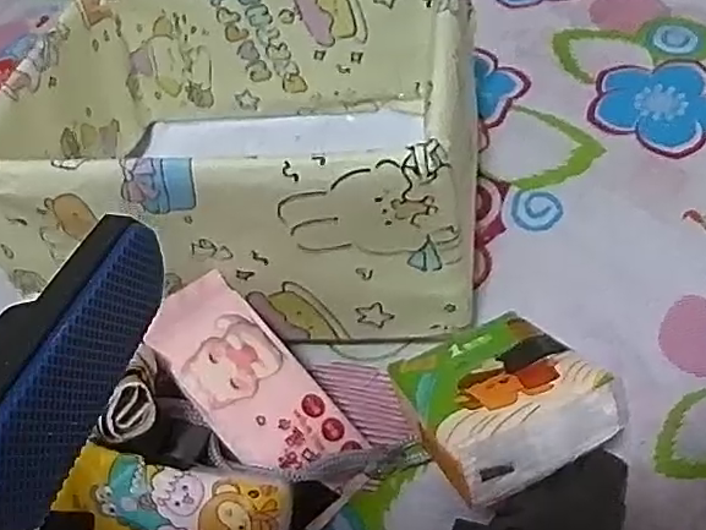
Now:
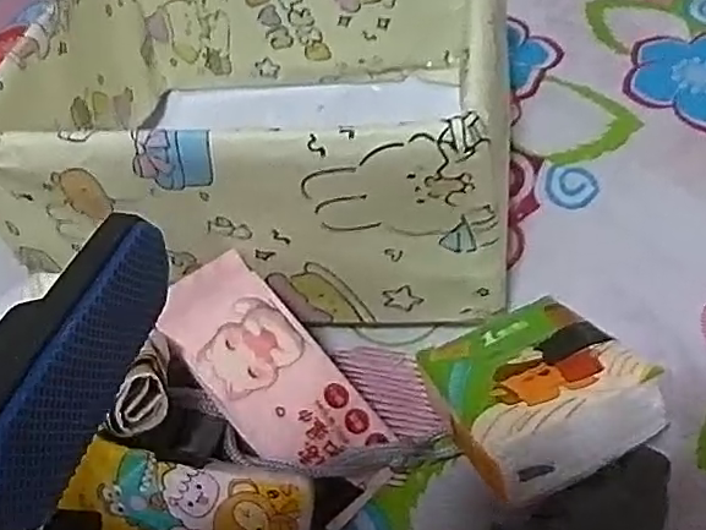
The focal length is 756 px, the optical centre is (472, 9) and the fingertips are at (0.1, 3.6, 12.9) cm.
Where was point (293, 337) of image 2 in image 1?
[272, 351]
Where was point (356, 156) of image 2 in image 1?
[327, 180]
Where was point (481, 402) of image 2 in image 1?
[446, 408]
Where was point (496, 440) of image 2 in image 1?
[458, 442]
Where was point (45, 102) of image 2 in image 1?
[36, 132]
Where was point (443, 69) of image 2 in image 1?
[413, 99]
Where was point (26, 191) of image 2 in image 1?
[20, 216]
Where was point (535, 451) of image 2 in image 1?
[495, 452]
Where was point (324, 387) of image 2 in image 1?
[302, 398]
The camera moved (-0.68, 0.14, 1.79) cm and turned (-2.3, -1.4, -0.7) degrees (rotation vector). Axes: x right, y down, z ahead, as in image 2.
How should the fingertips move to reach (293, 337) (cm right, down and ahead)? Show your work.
Same point in image 1: (272, 351)
Lens distortion: too large to triangulate
Depth ≈ 22.3 cm
Right of the camera ≈ -5.8 cm
Down from the camera ≈ 10.6 cm
Offset = (right, down, depth) - fingertips = (-5.8, 10.6, 22.3) - (0.1, 3.6, 12.9) = (-5.9, 7.0, 9.4) cm
Between the fingers? no
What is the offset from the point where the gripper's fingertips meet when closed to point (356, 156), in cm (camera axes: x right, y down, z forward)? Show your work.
Same point in image 1: (327, 180)
Lens distortion: too large to triangulate
Depth ≈ 21.4 cm
Right of the camera = (x - centre x) * depth / focal length = (356 - 472) * 21.4 / 756 = -3.3 cm
Down from the camera = (y - centre y) * depth / focal length = (156 - 9) * 21.4 / 756 = 4.2 cm
Offset = (right, down, depth) - fingertips = (-3.3, 4.2, 21.4) - (0.1, 3.6, 12.9) = (-3.4, 0.6, 8.5) cm
Between the fingers? no
